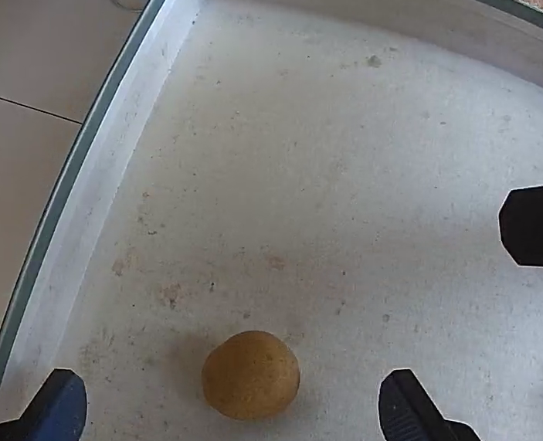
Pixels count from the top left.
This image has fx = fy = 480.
Calculate the distance from the point at (198, 144) to the point at (252, 325). Use centimeters.

6.4 cm

What is the distance between the camera and the point at (490, 342) (centimeters)?

14.0 cm

How far away from the viewer does the point at (56, 37) sit (centimeters)?

91.6 cm

